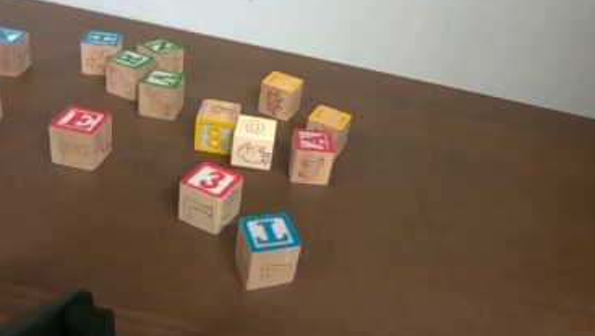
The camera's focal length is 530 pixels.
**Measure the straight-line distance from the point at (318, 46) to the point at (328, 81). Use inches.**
approx 2.5 in

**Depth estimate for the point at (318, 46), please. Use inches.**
About 24.0 in.

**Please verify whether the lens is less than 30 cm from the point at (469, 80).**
no

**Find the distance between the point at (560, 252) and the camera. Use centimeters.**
It's roughly 39.4 cm from the lens.

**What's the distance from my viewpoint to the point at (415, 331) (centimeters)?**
Close to 31.2 cm.

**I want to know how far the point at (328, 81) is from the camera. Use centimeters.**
About 56.8 cm from the camera.

